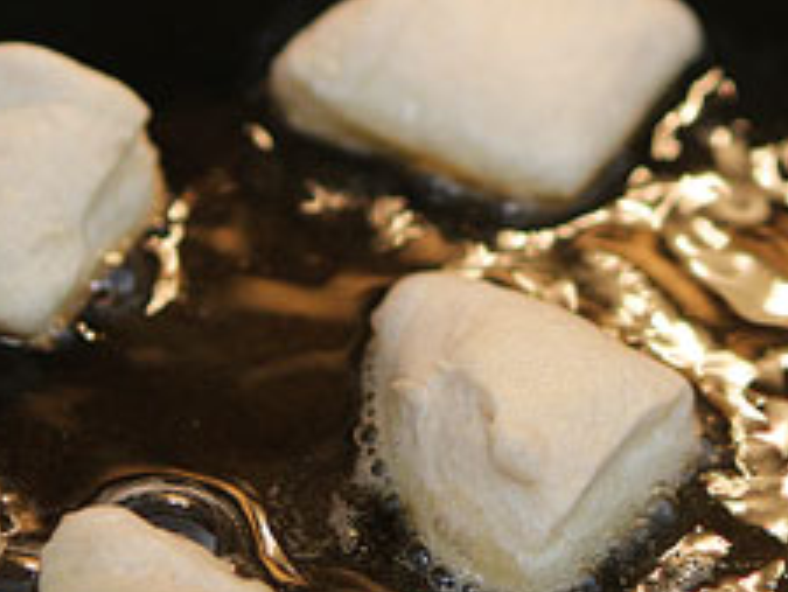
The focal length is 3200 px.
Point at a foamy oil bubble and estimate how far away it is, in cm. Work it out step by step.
Pixel: (204, 516)
Edge pixels: (103, 485), (299, 576)
Apparent span = √((299 - 103)² + (576 - 485)²) = 216 px
True span ≈ 2.3 cm
Distance from the camera = focal length × true span / apparent span = 3200 × 2.3 / 216 = 34.1 cm
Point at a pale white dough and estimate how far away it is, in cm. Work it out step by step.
Pixel: (492, 64)
Edge pixels: (274, 85), (702, 43)
Apparent span = √((702 - 274)² + (85 - 43)²) = 430 px
True span ≈ 5.1 cm
Distance from the camera = focal length × true span / apparent span = 3200 × 5.1 / 430 = 38.0 cm
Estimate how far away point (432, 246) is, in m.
0.376
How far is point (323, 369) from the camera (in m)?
0.361
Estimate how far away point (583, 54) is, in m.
0.383
